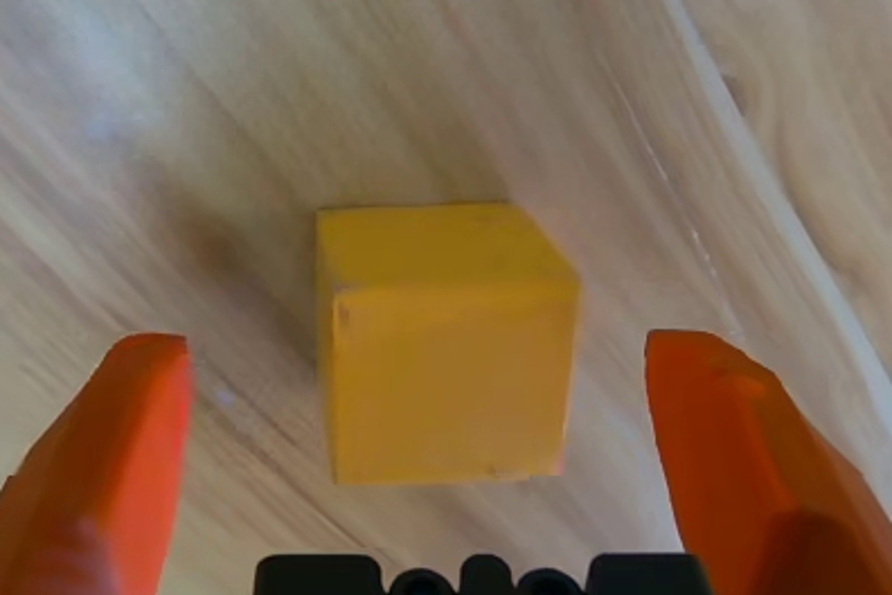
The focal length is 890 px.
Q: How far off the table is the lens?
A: approximately 16.1 cm
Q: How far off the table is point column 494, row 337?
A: approximately 4.0 cm
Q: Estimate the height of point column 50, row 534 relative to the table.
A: approximately 7.8 cm
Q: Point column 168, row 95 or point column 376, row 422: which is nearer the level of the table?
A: point column 168, row 95
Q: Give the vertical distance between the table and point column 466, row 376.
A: approximately 4.0 cm
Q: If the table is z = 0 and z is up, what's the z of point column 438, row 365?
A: approximately 4.0 cm
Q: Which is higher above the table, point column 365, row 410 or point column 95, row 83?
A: point column 365, row 410
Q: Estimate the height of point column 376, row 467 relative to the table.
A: approximately 4.0 cm
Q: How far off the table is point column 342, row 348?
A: approximately 4.0 cm
